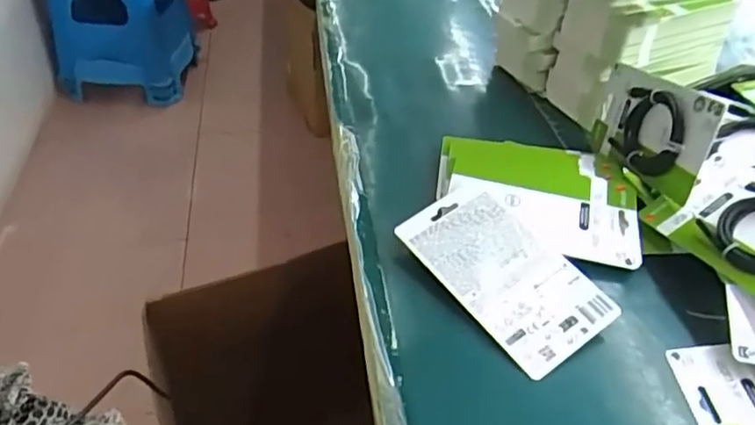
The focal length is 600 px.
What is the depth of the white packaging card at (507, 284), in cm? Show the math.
Edges: (439, 199), (579, 350)
Physical span ≈ 17.9 cm
Span in the image = √((579 - 439)² + (350 - 199)²) = 206 px
Depth = focal length · physical span / span in the image = 600 · 17.9 / 206 = 52.1 cm
